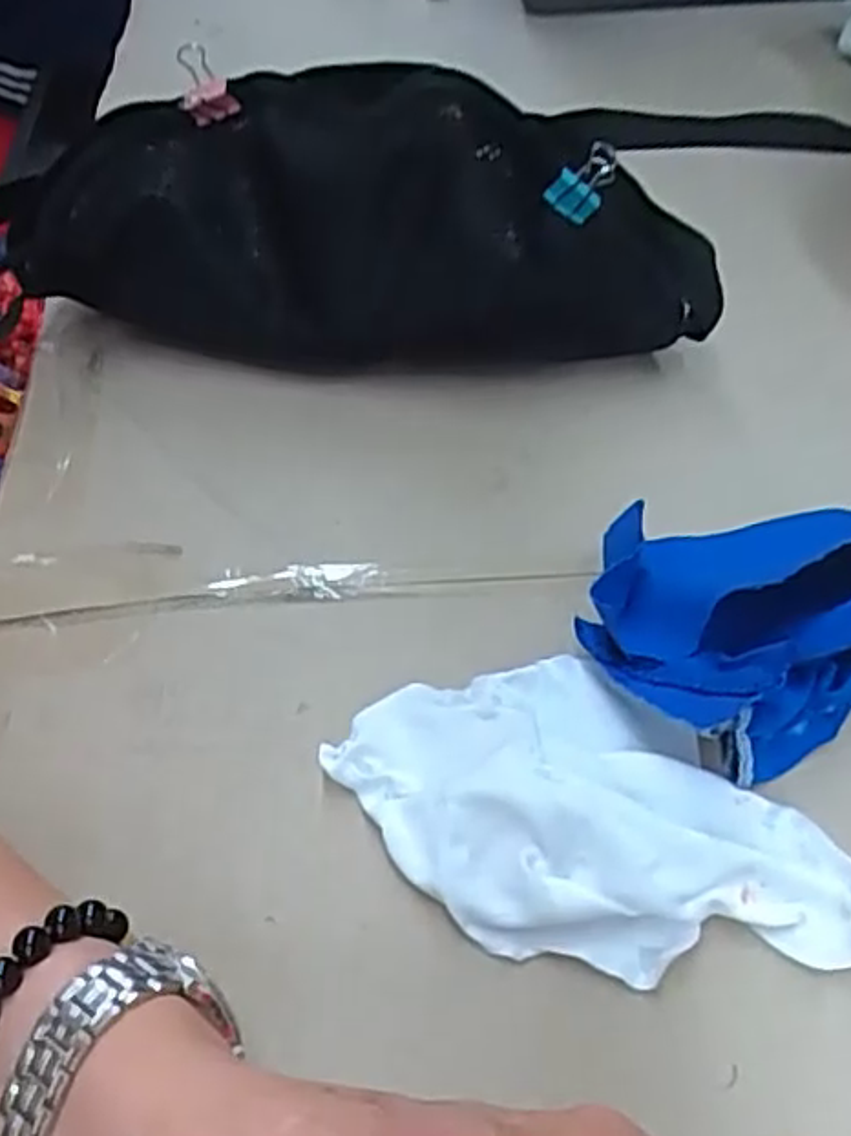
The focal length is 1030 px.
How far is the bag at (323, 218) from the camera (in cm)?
42.2
